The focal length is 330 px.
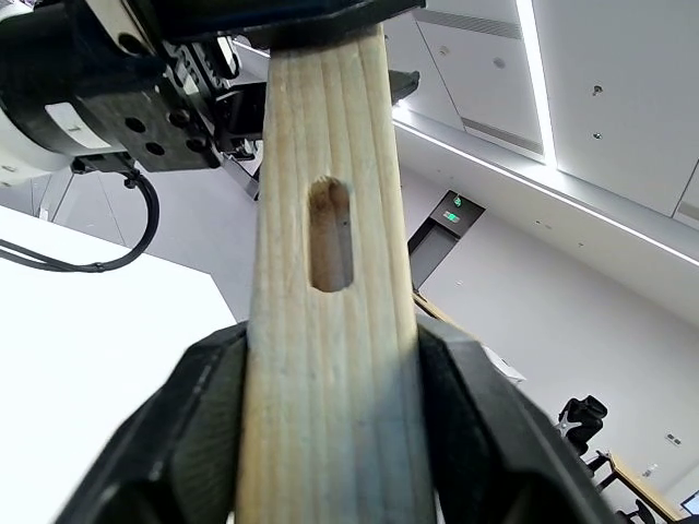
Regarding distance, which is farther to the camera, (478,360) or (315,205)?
(315,205)

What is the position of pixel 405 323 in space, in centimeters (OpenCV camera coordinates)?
(1.4, 0.9, 7.8)

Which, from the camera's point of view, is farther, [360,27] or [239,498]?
[360,27]

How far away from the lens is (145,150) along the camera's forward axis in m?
0.133

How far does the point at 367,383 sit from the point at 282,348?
0.070ft

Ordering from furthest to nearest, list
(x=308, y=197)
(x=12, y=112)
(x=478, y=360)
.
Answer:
(x=12, y=112)
(x=308, y=197)
(x=478, y=360)

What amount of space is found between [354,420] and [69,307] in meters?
0.583

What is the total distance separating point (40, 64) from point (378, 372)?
16.6cm

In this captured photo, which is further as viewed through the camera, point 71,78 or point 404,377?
point 71,78

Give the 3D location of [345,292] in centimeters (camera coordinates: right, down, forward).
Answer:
(0.0, 0.1, 8.2)

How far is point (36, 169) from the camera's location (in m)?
0.149

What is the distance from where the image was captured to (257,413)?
0.072 meters

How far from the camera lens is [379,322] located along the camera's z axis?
0.079 meters

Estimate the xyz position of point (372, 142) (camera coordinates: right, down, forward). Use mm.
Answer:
(8, -42, 96)

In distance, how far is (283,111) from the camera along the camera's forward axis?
100 millimetres

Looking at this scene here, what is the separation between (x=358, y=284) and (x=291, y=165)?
0.041 meters

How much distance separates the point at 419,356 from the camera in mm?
76

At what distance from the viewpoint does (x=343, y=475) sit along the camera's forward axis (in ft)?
0.231

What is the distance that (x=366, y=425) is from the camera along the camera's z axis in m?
0.072

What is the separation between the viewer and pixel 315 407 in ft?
0.242

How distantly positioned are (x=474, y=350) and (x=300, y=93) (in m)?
0.090

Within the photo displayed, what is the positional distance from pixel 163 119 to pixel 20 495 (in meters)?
0.370

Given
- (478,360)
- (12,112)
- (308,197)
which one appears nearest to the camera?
(478,360)
